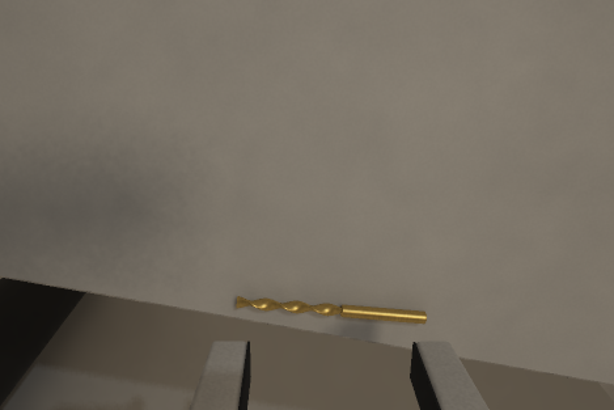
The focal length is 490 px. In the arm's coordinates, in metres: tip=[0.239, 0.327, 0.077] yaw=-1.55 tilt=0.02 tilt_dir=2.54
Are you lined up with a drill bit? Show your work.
Drill bit: pixel (337, 309)
Spot straight below the gripper: (324, 292)
Offset right in the picture: about 0.003 m
Offset up in the picture: about -0.004 m
Picture right, in the arm's axes = (cos(yaw), sin(yaw)) = (cos(-1.55), sin(-1.55)) = (0.021, -1.000)
Picture up, in the arm's axes = (-sin(yaw), cos(yaw)) = (1.000, 0.021)
Move = offset right * picture right + offset up * picture up = 0.003 * (0.021, -1.000) + (-0.004) * (1.000, 0.021) = (-0.004, -0.003) m
Goal = tip + move = (0.239, 0.327) + (-0.004, -0.003) = (0.235, 0.324) m
Distance to move = sqrt((-0.004)^2 + (-0.003)^2) = 0.005 m
Lined up (within 0.02 m)? 0.005 < 0.02, so yes
